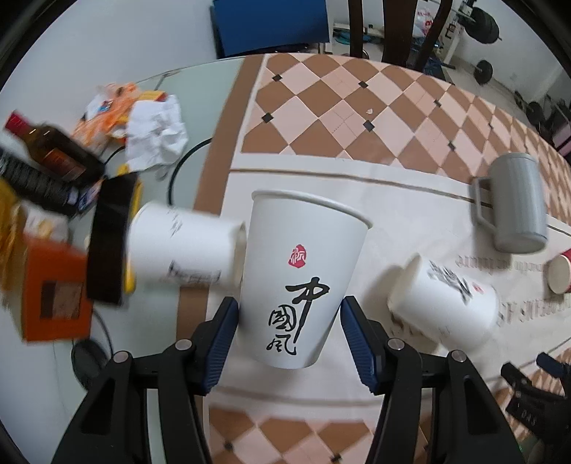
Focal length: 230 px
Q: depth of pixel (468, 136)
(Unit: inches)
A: 8.8 in
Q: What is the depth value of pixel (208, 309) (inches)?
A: 7.8 in
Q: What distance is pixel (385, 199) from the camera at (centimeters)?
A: 21.0 cm
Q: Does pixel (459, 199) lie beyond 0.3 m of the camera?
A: no
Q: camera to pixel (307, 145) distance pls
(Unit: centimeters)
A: 23.1 cm
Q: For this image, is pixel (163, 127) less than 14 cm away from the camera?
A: no
